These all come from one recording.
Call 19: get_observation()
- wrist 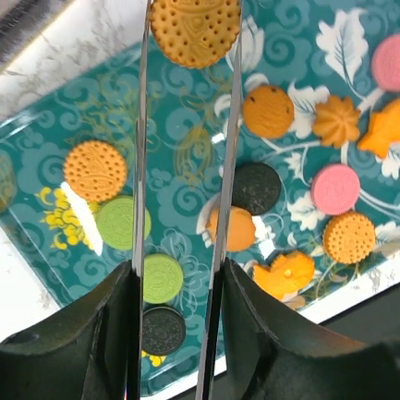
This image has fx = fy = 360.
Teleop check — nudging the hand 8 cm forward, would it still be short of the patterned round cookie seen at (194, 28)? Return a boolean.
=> true
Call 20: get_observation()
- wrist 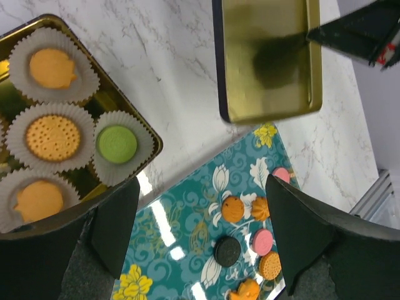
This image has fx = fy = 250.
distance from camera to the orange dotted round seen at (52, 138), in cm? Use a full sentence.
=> The z-distance from the camera to the orange dotted round seen at (52, 138) is 25.2 cm.
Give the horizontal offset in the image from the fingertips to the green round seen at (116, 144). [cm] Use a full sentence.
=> The horizontal offset in the image from the tool tip to the green round seen at (116, 144) is 10.0 cm to the left.
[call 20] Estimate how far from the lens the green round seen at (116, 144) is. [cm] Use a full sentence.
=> The z-distance from the camera to the green round seen at (116, 144) is 28.9 cm.
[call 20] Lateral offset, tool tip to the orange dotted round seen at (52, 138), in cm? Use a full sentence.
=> The sideways correction needed to align the end effector with the orange dotted round seen at (52, 138) is 15.5 cm to the left.
